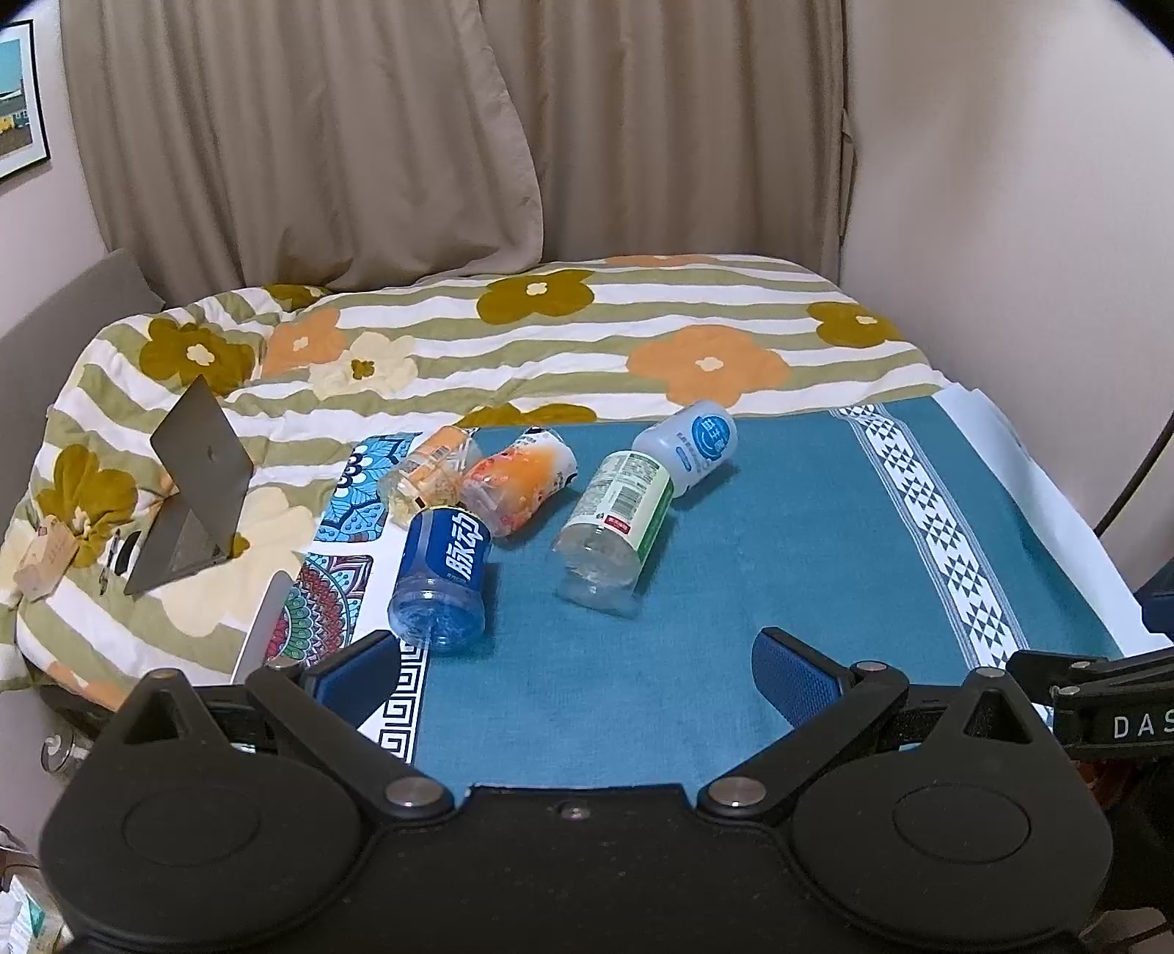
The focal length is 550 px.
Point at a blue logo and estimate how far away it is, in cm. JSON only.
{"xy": [711, 432], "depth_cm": 43.6}
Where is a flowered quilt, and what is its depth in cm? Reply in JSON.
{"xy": [323, 382], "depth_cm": 103.1}
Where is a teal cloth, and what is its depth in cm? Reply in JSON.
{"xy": [792, 538], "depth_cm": 42.0}
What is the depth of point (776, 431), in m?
0.520
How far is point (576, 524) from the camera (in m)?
0.370
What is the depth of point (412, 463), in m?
0.431
